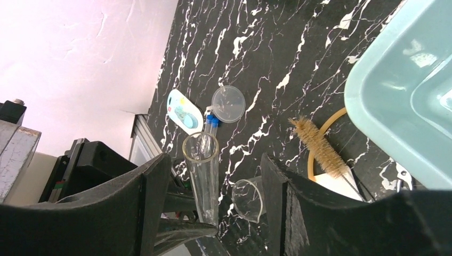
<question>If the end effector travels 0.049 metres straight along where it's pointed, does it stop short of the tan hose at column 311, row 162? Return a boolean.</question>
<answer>true</answer>
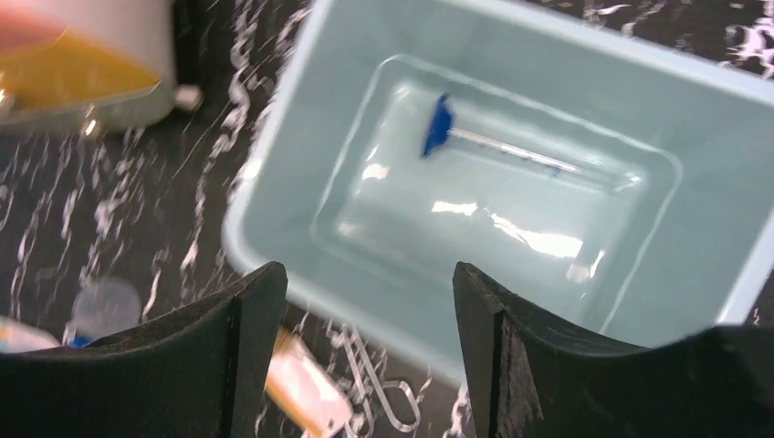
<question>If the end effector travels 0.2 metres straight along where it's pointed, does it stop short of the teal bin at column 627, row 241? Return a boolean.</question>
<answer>false</answer>
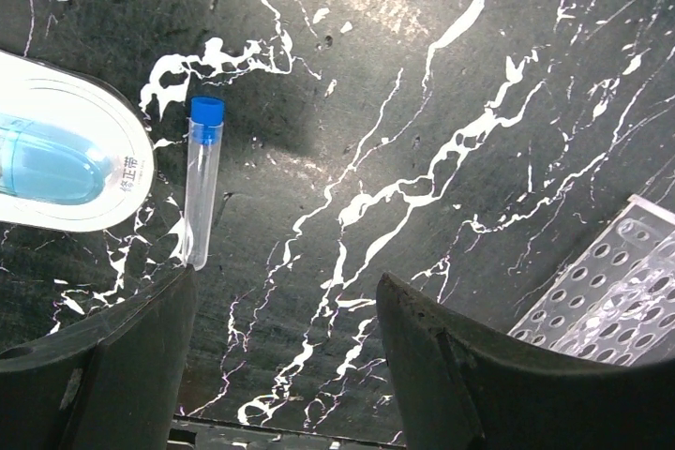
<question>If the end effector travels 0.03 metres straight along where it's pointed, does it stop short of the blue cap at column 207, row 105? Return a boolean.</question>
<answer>true</answer>
